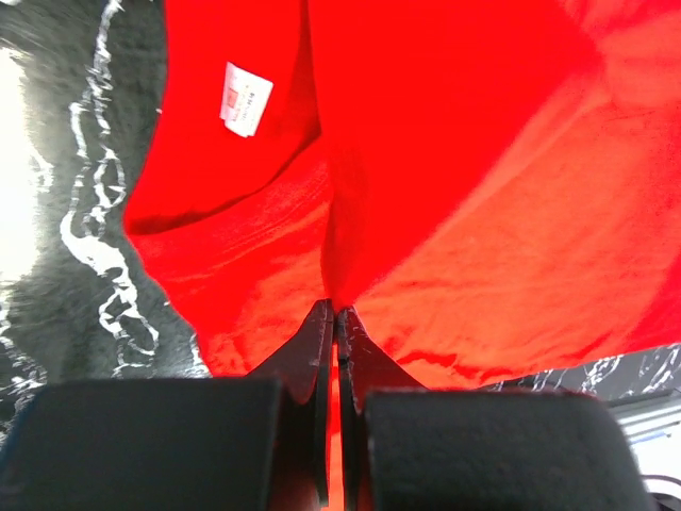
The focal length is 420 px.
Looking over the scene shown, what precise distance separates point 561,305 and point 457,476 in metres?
0.41

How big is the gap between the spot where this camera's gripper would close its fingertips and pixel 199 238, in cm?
10.0

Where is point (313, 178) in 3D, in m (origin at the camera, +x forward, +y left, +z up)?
(0.229, 0.016, 0.045)

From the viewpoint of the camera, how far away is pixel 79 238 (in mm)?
194

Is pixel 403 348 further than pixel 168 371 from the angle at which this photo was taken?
Yes

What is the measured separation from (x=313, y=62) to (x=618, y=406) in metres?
0.59

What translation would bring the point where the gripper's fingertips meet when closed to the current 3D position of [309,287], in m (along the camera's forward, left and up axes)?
(0.111, 0.019, 0.001)

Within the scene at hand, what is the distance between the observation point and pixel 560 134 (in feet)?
0.96

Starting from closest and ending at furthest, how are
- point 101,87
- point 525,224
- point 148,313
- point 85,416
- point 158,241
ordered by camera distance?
point 85,416, point 101,87, point 158,241, point 148,313, point 525,224

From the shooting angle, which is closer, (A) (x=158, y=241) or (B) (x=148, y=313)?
(A) (x=158, y=241)

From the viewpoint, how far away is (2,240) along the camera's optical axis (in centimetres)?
18.2

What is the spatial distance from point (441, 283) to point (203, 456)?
0.29 m

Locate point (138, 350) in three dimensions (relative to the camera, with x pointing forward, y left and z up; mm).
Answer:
(231, 114, -51)

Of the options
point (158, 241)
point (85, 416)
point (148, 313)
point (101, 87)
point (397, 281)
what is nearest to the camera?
point (85, 416)

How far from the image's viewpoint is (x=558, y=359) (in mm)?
427

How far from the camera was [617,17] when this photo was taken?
0.890ft

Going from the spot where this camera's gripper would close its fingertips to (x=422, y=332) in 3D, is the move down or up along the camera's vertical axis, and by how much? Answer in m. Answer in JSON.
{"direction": "down", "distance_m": 0.038}

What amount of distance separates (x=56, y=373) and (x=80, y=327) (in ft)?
0.10

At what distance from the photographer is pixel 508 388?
41.1 centimetres

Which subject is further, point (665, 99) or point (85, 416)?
point (665, 99)

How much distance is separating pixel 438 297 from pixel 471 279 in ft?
0.10

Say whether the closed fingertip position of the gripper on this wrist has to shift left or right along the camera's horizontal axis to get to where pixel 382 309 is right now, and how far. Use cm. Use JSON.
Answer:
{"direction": "right", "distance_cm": 3.0}

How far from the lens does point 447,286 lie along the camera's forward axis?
0.31m

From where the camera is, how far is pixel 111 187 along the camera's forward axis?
191 millimetres

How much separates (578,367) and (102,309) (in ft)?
1.53

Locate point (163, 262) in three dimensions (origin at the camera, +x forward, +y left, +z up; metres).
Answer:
(0.205, 0.089, -0.001)

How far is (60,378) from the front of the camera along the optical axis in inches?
8.61
